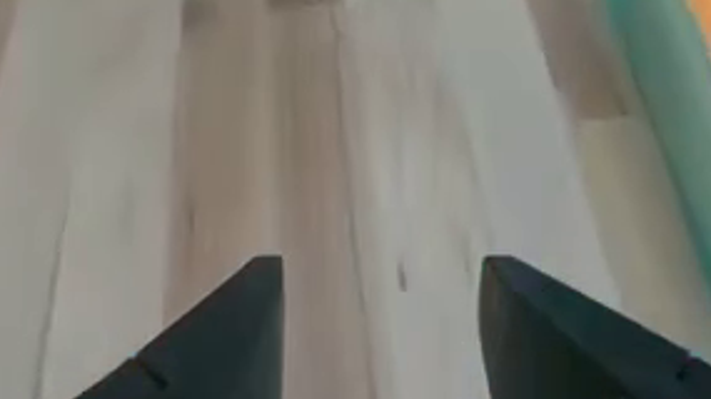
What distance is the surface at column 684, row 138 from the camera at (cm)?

33.7 centimeters

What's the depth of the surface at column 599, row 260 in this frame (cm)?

33.3 centimeters

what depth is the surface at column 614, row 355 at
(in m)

0.078 meters

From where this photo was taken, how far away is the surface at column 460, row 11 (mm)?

414 millimeters

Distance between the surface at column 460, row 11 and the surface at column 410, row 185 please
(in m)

0.115 meters

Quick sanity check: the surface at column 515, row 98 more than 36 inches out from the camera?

no

